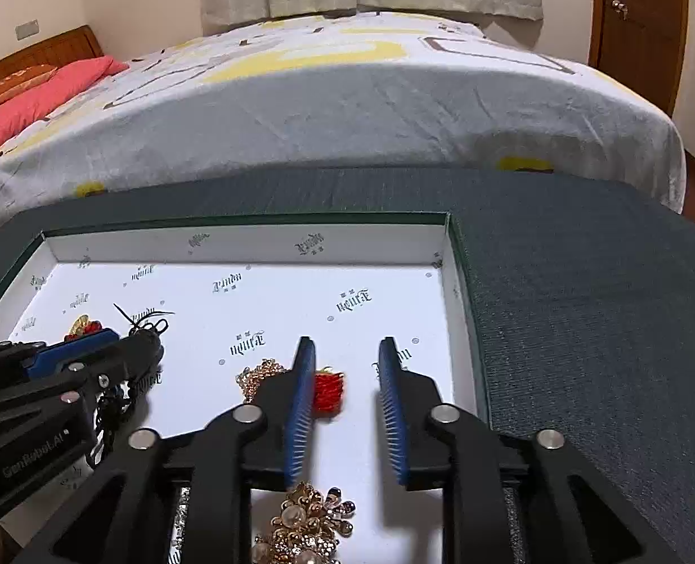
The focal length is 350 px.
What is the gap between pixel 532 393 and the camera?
142 millimetres

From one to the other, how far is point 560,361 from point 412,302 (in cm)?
8.6

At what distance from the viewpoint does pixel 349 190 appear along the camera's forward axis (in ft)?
0.979

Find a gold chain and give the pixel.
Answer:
(260, 375)

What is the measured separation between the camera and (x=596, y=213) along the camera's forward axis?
0.813ft

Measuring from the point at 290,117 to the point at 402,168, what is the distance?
12.8cm

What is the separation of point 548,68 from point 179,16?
74.42 inches

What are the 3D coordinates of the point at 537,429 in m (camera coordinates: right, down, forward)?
(0.084, 0.067, 0.128)

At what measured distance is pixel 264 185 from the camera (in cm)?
32.2

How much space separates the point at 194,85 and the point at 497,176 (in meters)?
0.363

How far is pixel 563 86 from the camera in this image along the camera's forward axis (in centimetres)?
27.2

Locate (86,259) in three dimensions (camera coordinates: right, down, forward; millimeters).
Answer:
(-217, -15, 228)

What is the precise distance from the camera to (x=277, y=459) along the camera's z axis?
6.8 centimetres

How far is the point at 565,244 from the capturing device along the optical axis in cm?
21.9

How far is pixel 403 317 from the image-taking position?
17.2 centimetres

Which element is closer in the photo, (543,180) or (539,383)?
(539,383)

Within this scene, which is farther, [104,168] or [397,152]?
[104,168]

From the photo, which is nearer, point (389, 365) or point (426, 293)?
point (389, 365)

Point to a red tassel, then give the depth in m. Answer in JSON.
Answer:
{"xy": [328, 392], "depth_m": 0.136}
